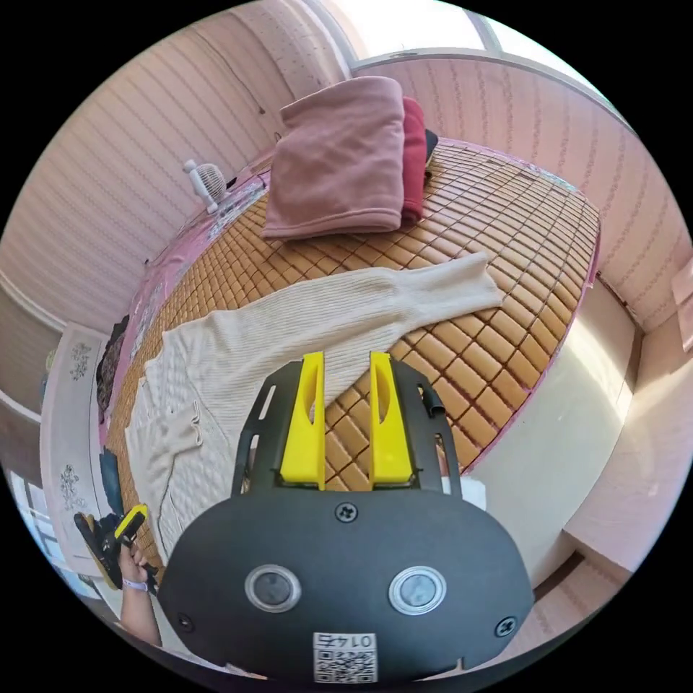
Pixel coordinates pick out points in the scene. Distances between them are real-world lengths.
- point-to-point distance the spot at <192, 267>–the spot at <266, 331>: 53.5 cm
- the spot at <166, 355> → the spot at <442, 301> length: 57.4 cm
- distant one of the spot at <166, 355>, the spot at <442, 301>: the spot at <166, 355>
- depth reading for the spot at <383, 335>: 20.2 cm
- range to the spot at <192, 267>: 50.8 cm
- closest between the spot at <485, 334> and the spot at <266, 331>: the spot at <485, 334>
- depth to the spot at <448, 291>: 19.0 cm
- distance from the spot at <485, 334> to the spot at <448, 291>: 5.9 cm
